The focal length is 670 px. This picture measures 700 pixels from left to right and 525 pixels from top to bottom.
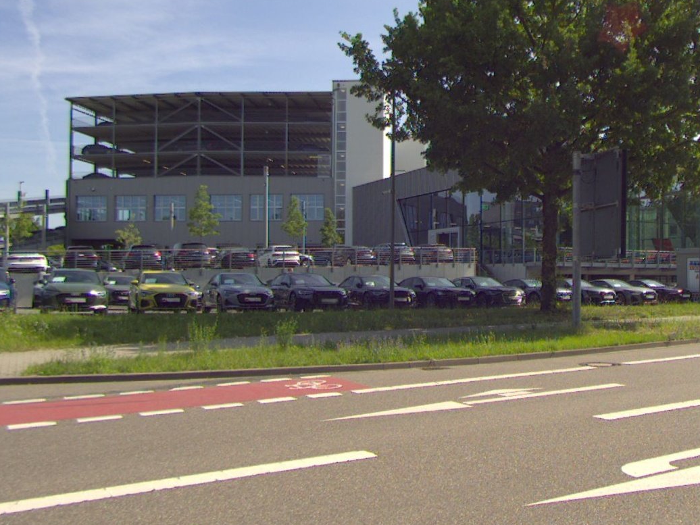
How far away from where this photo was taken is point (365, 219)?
246 feet

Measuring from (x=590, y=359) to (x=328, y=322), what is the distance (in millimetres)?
8416

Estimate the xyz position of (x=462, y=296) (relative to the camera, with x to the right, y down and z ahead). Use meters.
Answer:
(4.39, 1.29, 25.46)

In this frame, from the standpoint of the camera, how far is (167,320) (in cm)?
1761

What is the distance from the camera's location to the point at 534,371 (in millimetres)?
10595

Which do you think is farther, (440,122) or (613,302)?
(613,302)

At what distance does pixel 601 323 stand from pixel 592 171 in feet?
13.8

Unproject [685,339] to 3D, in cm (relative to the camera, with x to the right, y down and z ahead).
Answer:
(829, 183, 1565)

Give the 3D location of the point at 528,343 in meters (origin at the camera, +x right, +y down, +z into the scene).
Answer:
(3.85, 1.67, 13.94)

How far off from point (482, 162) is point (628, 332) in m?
11.2

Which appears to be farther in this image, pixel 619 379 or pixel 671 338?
pixel 671 338

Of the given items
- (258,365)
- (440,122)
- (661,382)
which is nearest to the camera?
(661,382)

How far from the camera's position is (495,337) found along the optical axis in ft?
47.5

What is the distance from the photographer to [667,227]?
75.0 m

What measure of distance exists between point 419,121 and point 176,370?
10090 millimetres

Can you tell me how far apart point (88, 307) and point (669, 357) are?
14.6 metres

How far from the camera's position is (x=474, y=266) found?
5017 centimetres

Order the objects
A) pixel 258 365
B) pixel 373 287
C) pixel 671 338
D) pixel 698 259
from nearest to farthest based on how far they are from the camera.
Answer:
pixel 258 365 → pixel 671 338 → pixel 373 287 → pixel 698 259

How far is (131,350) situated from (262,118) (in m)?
70.3

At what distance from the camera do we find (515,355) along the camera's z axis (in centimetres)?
1300

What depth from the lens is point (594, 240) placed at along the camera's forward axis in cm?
1715

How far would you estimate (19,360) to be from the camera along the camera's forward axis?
1236cm

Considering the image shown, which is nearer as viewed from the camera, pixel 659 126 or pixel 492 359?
pixel 492 359
